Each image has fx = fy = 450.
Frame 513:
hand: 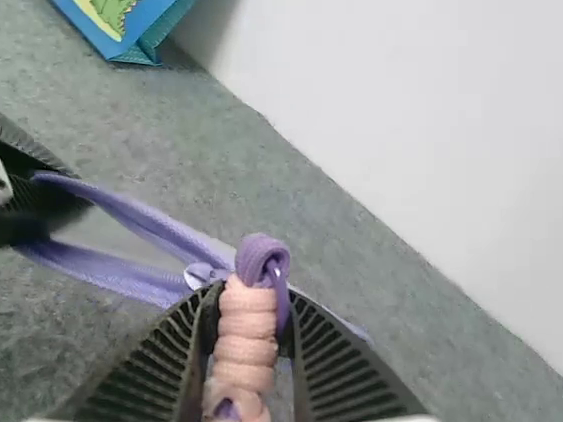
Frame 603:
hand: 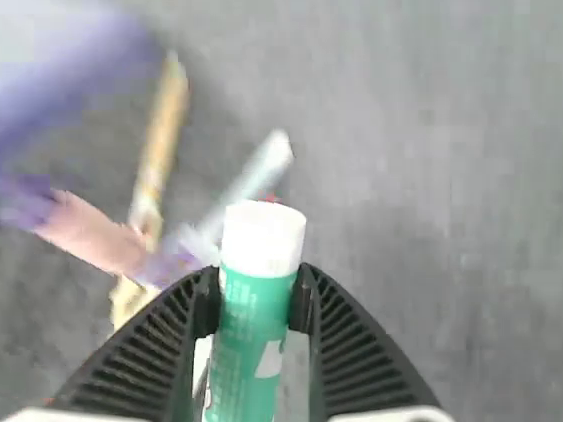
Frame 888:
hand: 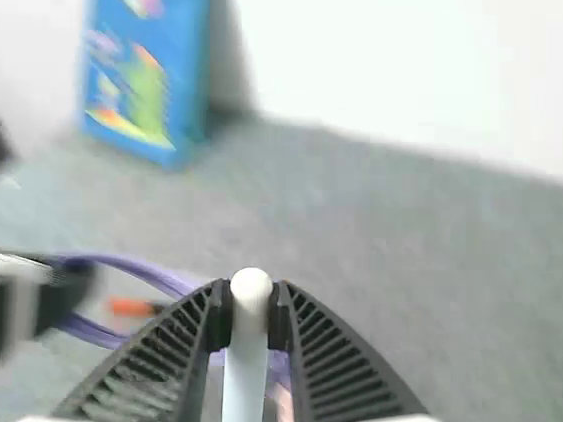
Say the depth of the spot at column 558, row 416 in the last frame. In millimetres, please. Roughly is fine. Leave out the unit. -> 301
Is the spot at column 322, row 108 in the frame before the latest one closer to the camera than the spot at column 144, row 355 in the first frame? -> no
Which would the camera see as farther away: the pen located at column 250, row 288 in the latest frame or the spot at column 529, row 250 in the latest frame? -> spot at column 529, row 250 in the latest frame
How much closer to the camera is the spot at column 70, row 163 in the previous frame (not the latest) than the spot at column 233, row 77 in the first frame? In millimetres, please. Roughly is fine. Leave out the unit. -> 359
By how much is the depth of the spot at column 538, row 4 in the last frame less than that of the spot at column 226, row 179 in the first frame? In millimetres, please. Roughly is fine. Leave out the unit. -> 88
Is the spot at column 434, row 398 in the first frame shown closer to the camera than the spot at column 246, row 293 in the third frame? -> no
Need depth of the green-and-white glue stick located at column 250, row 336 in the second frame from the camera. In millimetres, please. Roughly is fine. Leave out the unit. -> 119
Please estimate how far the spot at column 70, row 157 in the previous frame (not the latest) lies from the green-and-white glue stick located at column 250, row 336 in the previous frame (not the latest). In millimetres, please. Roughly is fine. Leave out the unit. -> 180
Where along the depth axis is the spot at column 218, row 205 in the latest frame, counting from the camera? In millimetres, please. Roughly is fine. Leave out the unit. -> 513
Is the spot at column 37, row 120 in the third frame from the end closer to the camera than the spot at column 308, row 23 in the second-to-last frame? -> no
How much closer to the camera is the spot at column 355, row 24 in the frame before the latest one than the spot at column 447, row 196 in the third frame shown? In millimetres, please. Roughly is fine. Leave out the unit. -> 203
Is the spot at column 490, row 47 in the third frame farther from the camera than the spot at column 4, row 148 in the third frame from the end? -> yes
